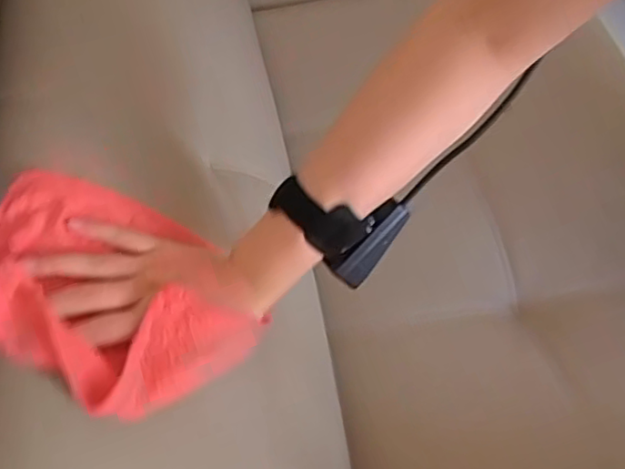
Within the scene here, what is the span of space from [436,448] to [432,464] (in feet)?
0.052

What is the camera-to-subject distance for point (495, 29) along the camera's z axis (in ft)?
1.161

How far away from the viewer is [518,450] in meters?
0.578

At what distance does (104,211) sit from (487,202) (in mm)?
466

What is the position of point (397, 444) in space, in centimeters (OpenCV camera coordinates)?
(7.8, 19.5, 58.2)

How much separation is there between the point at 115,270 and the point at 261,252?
9.7cm

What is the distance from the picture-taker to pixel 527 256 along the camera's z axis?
0.700 metres

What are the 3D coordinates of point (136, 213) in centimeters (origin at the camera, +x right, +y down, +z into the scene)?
(-12.6, -1.5, 44.0)

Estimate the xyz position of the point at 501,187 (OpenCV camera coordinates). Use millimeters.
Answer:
(224, -56, 756)

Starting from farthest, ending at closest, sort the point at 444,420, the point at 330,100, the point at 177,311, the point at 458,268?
the point at 330,100 > the point at 458,268 > the point at 444,420 > the point at 177,311

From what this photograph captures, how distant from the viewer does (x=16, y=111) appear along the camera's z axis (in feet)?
2.710

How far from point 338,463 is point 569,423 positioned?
0.233 meters

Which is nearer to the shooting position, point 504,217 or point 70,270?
point 70,270

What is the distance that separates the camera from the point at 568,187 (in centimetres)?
77.6

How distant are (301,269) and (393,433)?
24.8 centimetres

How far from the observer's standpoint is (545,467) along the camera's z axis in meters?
0.567

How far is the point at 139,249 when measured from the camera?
0.424 metres

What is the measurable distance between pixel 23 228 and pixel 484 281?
1.551 feet

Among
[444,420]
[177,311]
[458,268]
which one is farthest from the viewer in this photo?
[458,268]

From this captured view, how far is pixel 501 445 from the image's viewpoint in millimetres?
582

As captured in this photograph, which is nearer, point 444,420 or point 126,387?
point 126,387

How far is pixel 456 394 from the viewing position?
613mm

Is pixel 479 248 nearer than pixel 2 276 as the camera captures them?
No
